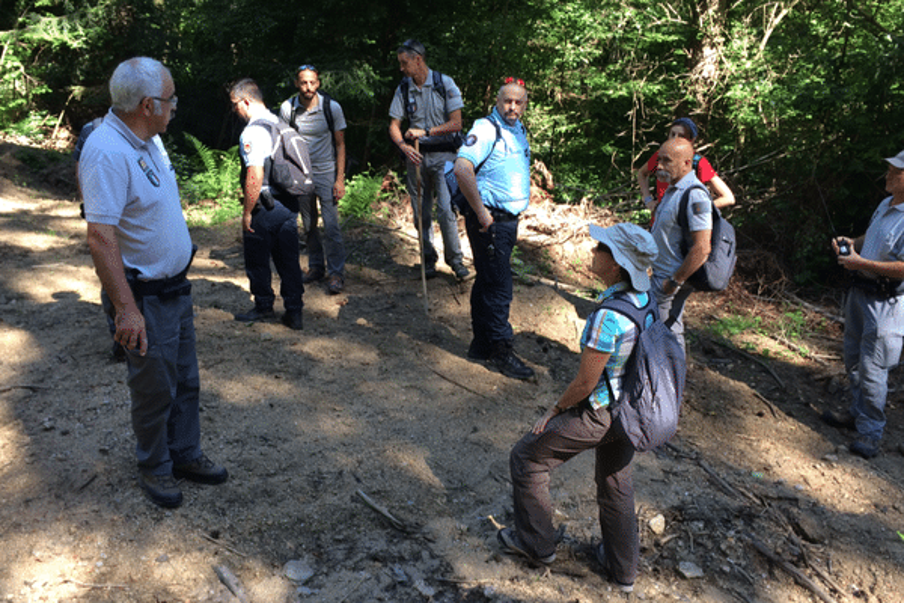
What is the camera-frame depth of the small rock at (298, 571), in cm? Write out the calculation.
Edge pixels: (282, 571), (314, 571)
True size across the view ≈ 16.1 cm
Size in the image = 314 − 282 = 32 px
Focal length ≈ 660 px
Depth = focal length × true size ÷ size in the image = 660 × 16.1 ÷ 32 = 332.1 cm
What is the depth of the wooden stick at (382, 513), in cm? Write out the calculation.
Edge pixels: (355, 492), (411, 533)
True size across the view ≈ 39.8 cm
Size in the image = √((411 − 355)² + (533 − 492)²) = 69 px
Depth = focal length × true size ÷ size in the image = 660 × 39.8 ÷ 69 = 380.7 cm
